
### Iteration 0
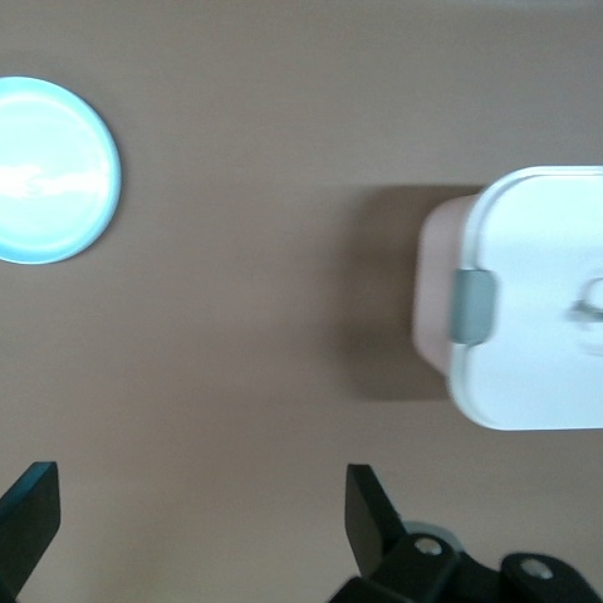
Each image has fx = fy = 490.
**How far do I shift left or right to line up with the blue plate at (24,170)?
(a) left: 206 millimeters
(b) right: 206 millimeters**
(a) left: 206 millimeters


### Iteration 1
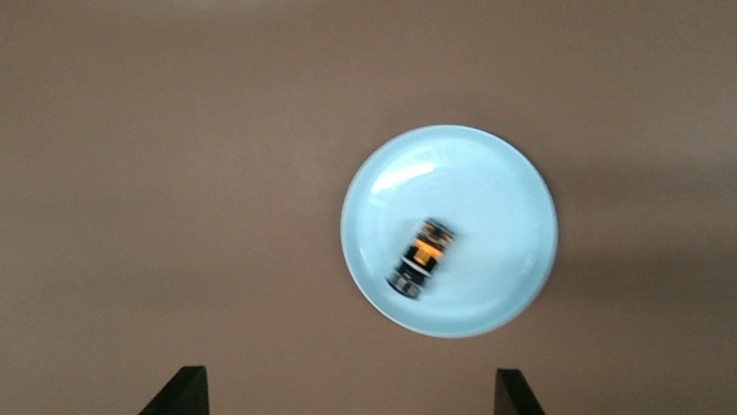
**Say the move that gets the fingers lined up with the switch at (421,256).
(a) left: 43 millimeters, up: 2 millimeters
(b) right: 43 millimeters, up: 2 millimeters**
(b) right: 43 millimeters, up: 2 millimeters

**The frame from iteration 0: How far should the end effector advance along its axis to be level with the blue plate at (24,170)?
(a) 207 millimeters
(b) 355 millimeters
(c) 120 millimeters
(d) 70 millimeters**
(b) 355 millimeters

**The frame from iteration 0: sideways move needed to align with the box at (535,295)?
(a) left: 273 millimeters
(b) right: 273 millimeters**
(b) right: 273 millimeters

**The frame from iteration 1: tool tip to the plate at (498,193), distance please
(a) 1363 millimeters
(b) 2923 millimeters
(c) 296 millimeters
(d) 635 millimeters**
(c) 296 millimeters

